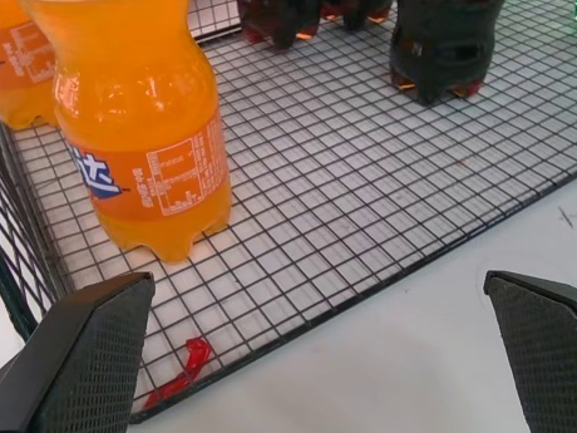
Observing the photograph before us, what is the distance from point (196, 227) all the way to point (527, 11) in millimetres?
342

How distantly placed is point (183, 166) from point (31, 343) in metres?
0.131

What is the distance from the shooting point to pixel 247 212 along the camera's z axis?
0.825ft

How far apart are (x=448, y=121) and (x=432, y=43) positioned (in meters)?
0.046

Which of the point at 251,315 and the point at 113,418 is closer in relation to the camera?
the point at 113,418

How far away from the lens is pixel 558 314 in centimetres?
7.9

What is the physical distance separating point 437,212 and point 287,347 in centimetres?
10.2

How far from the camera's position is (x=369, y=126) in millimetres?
298

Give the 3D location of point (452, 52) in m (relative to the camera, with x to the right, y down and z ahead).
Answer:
(0.091, -0.092, 0.282)

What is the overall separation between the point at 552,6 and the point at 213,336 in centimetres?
38.9

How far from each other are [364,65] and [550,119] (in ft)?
0.408

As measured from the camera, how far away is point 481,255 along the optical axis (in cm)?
22.3

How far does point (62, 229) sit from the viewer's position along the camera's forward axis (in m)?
0.248

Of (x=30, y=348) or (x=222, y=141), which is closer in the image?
(x=30, y=348)

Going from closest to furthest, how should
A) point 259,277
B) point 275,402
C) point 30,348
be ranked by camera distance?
point 30,348, point 275,402, point 259,277

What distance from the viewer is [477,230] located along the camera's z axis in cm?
23.3

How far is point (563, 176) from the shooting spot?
25.7cm

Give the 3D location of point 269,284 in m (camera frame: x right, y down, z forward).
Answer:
(-0.009, 0.030, 0.219)

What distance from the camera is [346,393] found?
18.0 cm

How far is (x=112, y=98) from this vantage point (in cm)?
17.2

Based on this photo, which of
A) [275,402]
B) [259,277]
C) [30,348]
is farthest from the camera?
[259,277]

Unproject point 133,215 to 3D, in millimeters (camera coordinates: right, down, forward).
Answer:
(-64, 0, 203)

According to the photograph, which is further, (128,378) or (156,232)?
(156,232)
